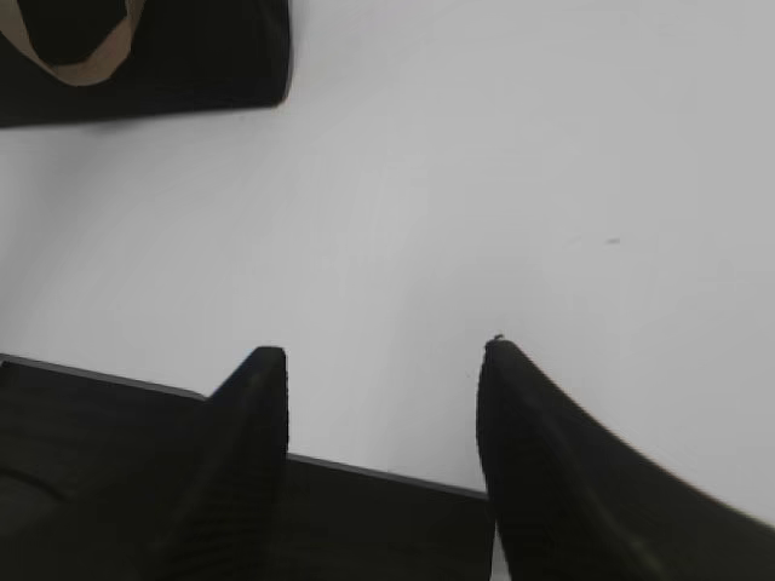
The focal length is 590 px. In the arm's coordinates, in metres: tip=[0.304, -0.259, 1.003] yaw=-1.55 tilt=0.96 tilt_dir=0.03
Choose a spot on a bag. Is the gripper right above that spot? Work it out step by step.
Bag: pixel (112, 53)
Where the gripper would land: (380, 536)
Gap right in the image ≈ -0.181 m
Gap up in the image ≈ 0.296 m
Image right, in the arm's axes = (cos(yaw), sin(yaw)) = (cos(-1.55), sin(-1.55)) = (0.021, -1.000)
Image up, in the arm's axes = (-sin(yaw), cos(yaw)) = (1.000, 0.021)
Move = gap right × image right + gap up × image up = -0.181 × (0.021, -1.000) + 0.296 × (1.000, 0.021) = (0.292, 0.187) m
Target = tip + move = (0.304, -0.259) + (0.292, 0.187) = (0.596, -0.072) m
Distance to move = √(0.292² + 0.187²) = 0.347 m
Lined up (within 0.02 m)? 0.347 ≥ 0.02, so no
